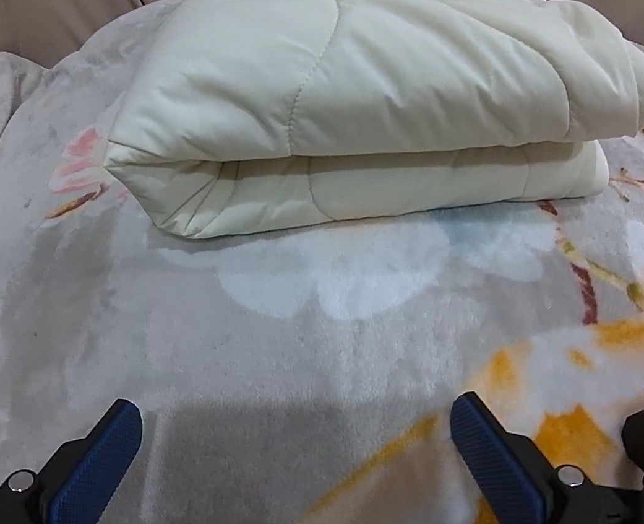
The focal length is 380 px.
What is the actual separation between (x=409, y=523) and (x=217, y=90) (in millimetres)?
165

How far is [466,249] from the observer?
0.585 ft

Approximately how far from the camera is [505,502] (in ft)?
0.23

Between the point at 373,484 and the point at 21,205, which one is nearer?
the point at 373,484

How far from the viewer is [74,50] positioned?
46.6cm

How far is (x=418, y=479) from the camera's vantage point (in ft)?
0.35

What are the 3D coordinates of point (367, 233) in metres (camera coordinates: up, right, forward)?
(0.014, 0.023, 0.190)

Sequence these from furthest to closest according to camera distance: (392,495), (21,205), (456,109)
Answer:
(21,205)
(456,109)
(392,495)

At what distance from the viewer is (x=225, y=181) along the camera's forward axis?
17.8 cm

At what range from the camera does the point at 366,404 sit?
0.13m

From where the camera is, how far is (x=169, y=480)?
0.11 m

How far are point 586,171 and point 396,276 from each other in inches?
5.44

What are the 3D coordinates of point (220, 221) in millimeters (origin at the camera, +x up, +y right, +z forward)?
(20, -49, 182)

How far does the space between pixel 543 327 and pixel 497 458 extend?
0.274ft

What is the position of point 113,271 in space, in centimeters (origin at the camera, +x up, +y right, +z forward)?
(-0.3, -11.3, 18.8)

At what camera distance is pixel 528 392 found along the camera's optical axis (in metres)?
0.12

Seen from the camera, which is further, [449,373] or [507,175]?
[507,175]

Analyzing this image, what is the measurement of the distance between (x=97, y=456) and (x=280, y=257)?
0.12 meters

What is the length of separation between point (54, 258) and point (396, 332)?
21.0cm

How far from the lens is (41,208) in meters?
0.25

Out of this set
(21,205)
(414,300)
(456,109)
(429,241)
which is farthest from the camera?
(21,205)

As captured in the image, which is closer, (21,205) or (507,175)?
(507,175)

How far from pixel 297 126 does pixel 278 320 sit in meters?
0.08
